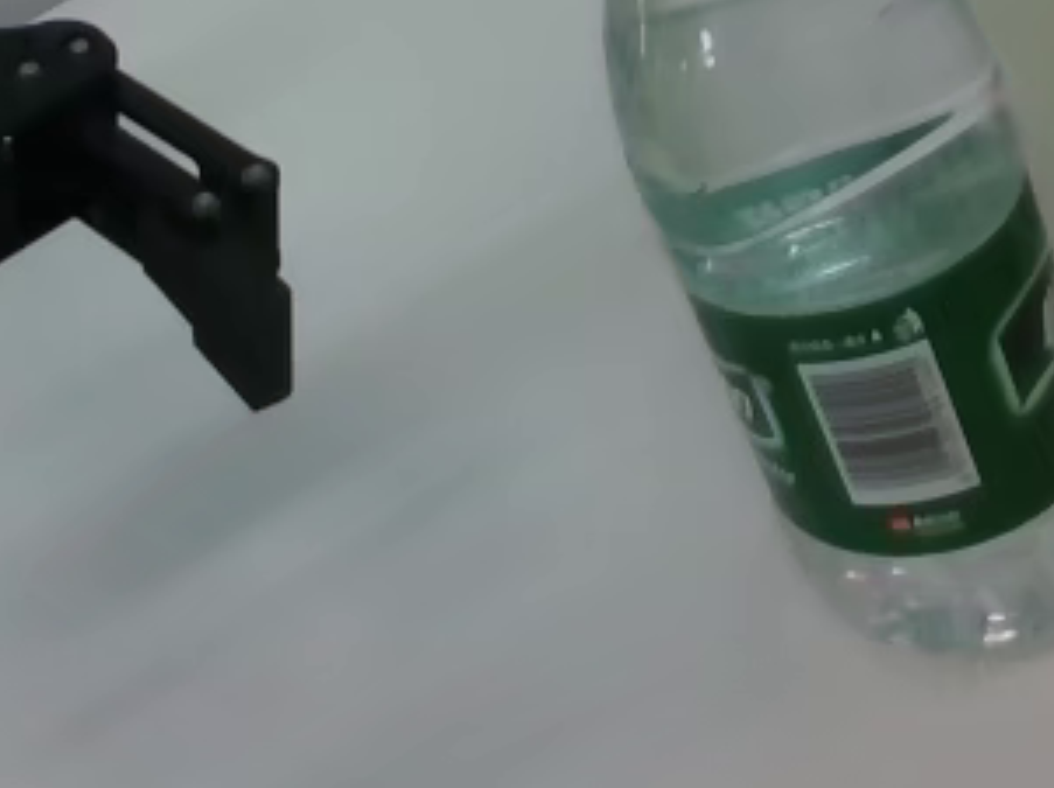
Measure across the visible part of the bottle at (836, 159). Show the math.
Physical size ≈ 5.7 cm
Edges: (659, 233), (999, 93)
Apparent size = √((999 − 659)² + (233 − 93)²) = 368 px
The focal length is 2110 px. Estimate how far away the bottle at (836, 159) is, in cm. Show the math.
Depth = focal length × physical size ÷ apparent size = 2110 × 5.7 ÷ 368 = 32.7 cm
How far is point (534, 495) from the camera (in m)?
0.463
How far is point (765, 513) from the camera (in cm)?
42.7
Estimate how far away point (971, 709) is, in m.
0.363
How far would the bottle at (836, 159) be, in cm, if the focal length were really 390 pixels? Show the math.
Depth = focal length × physical size ÷ apparent size = 390 × 5.7 ÷ 368 = 6.0 cm
